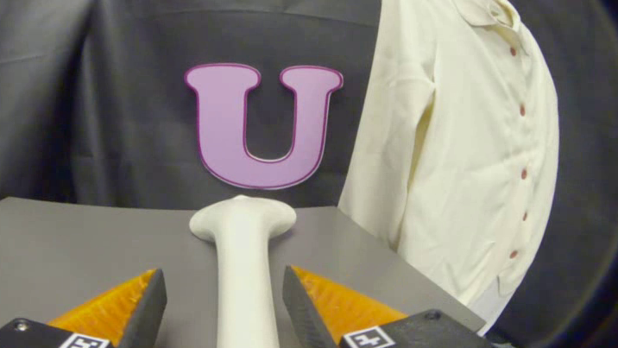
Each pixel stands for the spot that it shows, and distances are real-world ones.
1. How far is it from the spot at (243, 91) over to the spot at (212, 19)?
About 19.0cm
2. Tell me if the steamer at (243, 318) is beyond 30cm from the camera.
Nope
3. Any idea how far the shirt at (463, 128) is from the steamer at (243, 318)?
About 28.7cm
